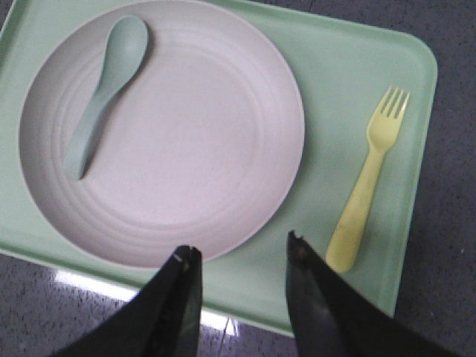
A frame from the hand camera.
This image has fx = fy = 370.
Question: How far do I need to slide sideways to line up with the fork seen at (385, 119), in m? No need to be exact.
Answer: In the left-right direction, the fork seen at (385, 119) is displaced from the claw by 0.12 meters right.

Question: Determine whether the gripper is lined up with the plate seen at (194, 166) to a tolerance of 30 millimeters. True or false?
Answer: false

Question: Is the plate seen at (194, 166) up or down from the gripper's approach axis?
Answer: In the tool frame, the vertical direction toward the plate seen at (194, 166) is down.

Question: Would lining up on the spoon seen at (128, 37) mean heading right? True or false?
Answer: false

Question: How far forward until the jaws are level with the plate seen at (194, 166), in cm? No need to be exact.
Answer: Only counting the approach direction, the plate seen at (194, 166) is forward of the fingertip plane by 19 centimeters.

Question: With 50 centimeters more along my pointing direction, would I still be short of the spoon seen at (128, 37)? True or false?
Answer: false

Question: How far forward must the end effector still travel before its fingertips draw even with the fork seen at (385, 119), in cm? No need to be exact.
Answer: The approach-axis offset between the TCP and the fork seen at (385, 119) is 20 centimeters.

